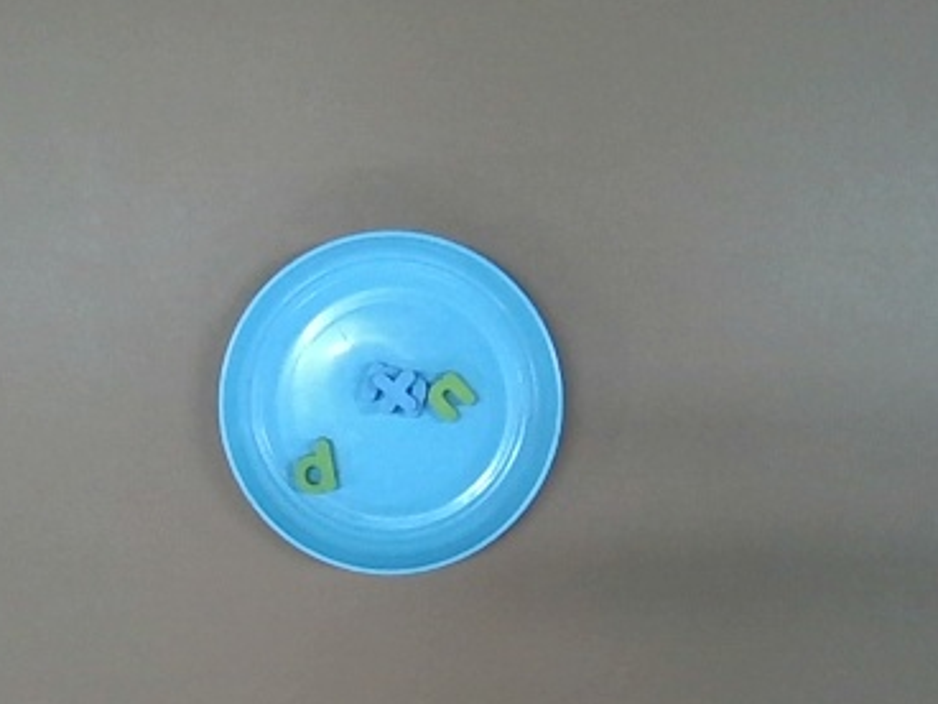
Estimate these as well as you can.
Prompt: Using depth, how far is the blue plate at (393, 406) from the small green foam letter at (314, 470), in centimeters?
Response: Around 6.1 cm.

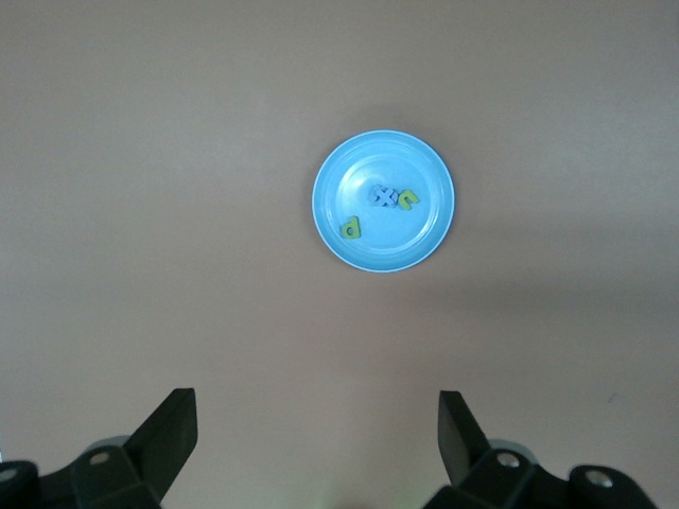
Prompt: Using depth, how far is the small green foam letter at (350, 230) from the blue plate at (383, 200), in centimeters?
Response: Around 6.5 cm.

